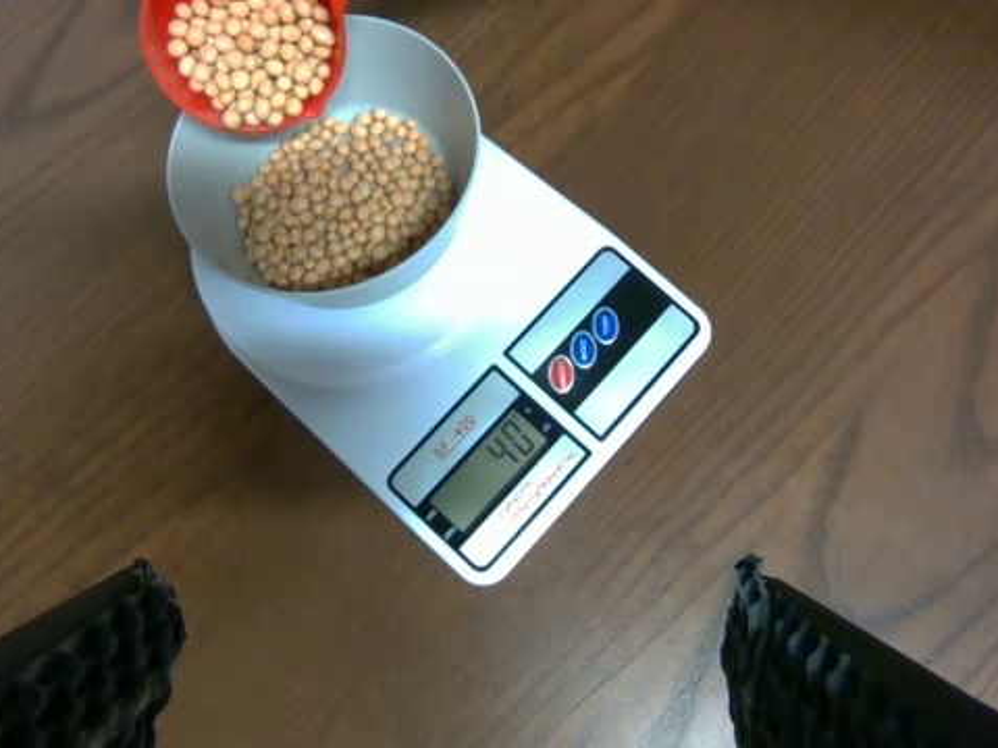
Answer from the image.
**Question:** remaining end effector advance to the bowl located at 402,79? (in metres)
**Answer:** 0.234m.

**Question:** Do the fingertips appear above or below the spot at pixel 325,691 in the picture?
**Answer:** Above.

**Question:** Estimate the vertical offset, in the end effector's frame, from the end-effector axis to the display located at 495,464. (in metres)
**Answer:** Down by 0.085m.

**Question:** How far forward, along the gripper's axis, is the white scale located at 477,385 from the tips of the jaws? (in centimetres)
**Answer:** 18.4cm.

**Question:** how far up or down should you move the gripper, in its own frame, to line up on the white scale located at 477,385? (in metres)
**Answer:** Down by 0.058m.

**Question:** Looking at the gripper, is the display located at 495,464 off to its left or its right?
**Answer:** Right.

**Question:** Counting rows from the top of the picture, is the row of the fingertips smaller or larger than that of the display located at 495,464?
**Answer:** Larger.

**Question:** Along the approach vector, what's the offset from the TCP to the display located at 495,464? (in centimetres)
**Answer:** 16.4cm.

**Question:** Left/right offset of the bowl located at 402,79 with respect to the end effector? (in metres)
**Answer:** Left by 0.023m.

